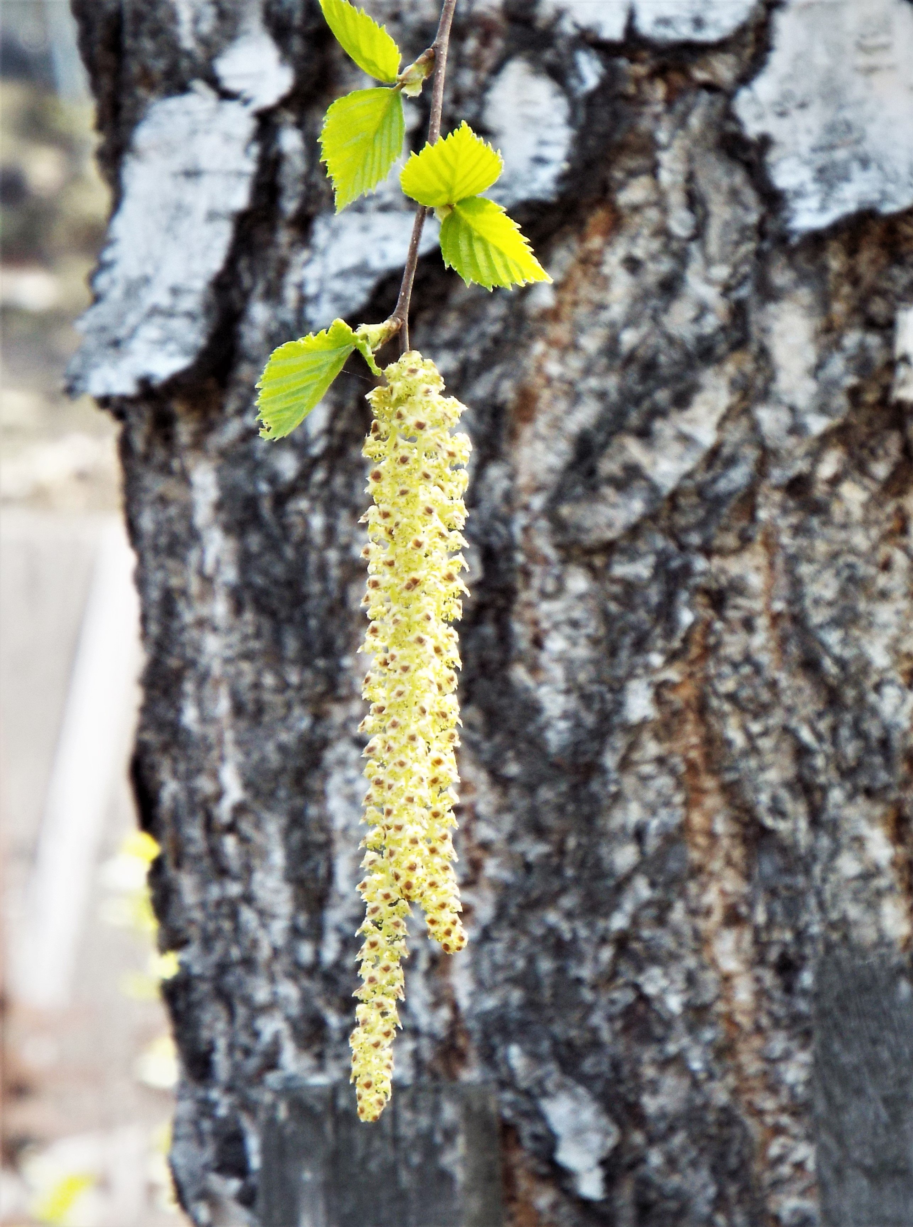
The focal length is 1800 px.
Q: For this image, determine the depth of the young green leaf near (362, 141). A rough figure will do. Write numbers in words.
A: eighteen centimetres
Q: width check, the young green leaf near (362, 141) vs 2 centimetres: is it wider
Answer yes or no.
A: no
